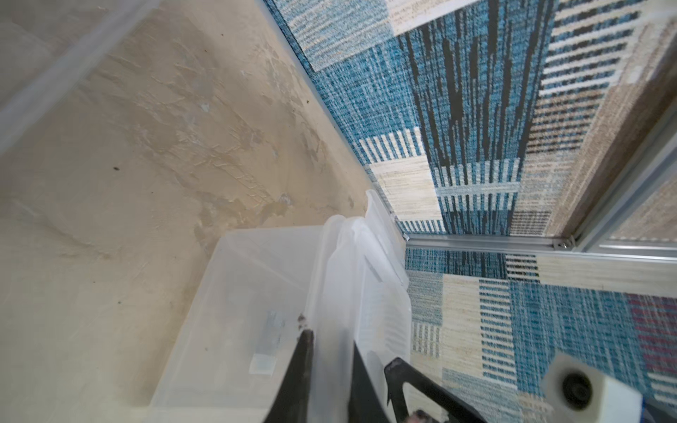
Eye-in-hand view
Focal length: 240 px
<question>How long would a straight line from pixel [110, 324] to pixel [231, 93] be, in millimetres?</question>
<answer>170 mm</answer>
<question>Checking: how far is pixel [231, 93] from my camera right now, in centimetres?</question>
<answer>The depth is 20.0 cm.</answer>
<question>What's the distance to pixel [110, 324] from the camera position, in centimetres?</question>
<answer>About 13.1 cm from the camera.</answer>
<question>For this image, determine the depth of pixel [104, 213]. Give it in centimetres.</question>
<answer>Looks like 13.0 cm.</answer>
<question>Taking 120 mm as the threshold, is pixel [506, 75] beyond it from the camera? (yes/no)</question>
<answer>yes</answer>
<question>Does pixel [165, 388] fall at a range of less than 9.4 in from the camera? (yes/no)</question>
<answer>yes</answer>
